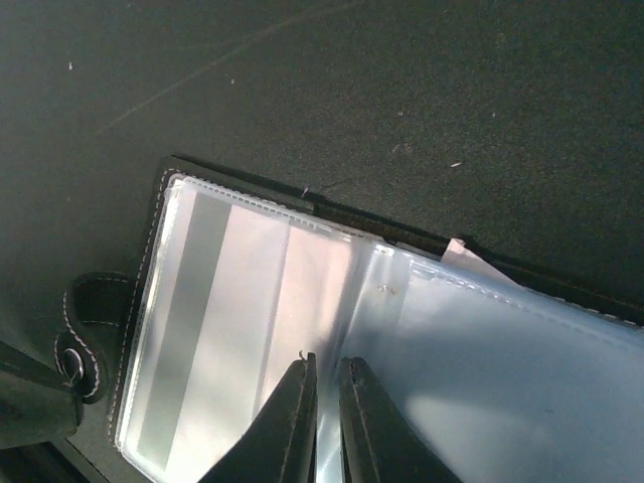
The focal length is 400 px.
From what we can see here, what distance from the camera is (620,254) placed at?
0.245 feet

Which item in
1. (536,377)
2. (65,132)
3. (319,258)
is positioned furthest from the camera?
(65,132)

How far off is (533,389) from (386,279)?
0.04m

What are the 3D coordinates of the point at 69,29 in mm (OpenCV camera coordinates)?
(-92, -79, 144)

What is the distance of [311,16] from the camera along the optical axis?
101 mm

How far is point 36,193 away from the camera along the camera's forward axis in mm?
156

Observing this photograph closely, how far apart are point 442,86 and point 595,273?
5.0cm

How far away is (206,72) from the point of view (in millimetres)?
117

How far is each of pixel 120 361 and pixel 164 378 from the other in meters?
0.03

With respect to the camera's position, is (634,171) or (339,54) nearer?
(634,171)

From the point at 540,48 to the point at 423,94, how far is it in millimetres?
24

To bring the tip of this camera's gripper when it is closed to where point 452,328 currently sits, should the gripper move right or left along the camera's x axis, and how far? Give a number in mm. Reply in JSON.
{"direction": "right", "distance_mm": 25}

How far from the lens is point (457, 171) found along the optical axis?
8.7 centimetres

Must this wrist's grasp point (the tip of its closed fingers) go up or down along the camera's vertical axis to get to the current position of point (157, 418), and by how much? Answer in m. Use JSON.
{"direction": "down", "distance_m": 0.021}

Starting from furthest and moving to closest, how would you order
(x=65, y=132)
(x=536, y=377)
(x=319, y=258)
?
(x=65, y=132), (x=319, y=258), (x=536, y=377)

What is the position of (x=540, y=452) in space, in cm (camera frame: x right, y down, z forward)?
(4.2, 3.9, 7.3)

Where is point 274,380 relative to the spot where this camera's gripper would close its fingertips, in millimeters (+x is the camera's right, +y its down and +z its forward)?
(-14, 2, 6)

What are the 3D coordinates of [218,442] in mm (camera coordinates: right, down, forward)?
(-28, 56, 110)

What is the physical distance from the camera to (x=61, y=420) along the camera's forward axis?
0.11 m

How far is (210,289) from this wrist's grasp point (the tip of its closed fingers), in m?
0.04

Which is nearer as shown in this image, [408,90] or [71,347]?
[408,90]

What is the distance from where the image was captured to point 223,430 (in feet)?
0.36

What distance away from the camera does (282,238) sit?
0.10 m

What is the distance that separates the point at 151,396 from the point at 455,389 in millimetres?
91

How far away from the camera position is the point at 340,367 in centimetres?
9.1

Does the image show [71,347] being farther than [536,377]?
Yes

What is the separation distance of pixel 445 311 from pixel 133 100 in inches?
4.67
